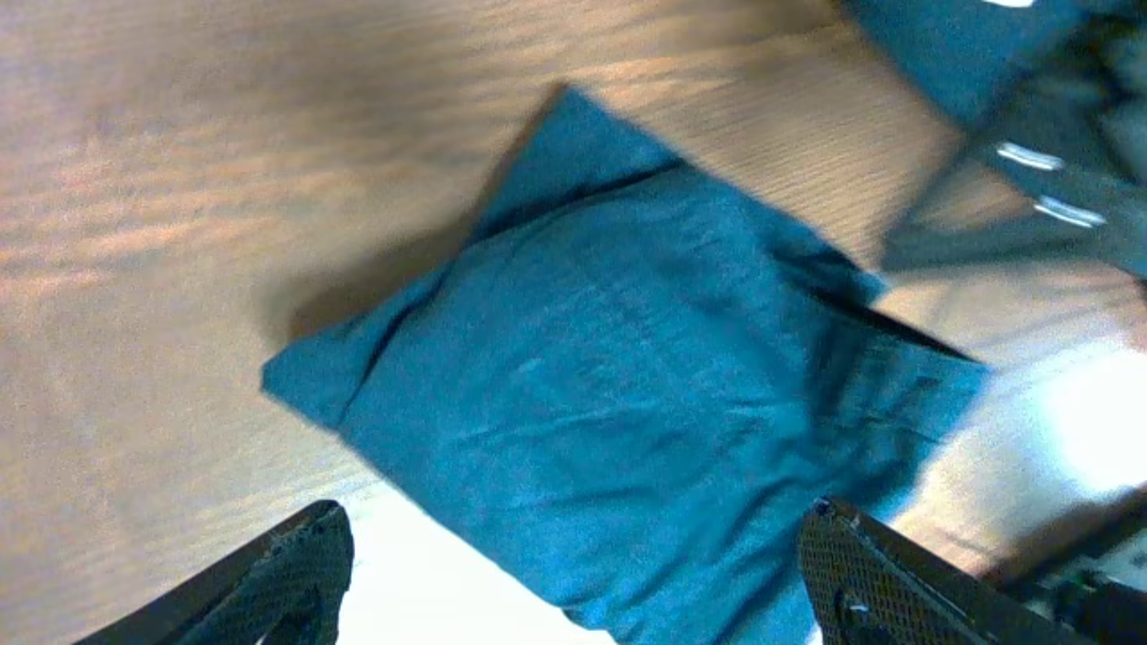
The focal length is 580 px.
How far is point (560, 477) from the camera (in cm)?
32.5
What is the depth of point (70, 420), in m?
0.28
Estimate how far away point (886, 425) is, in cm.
35.4
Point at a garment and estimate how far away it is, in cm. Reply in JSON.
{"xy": [635, 378], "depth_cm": 33.4}
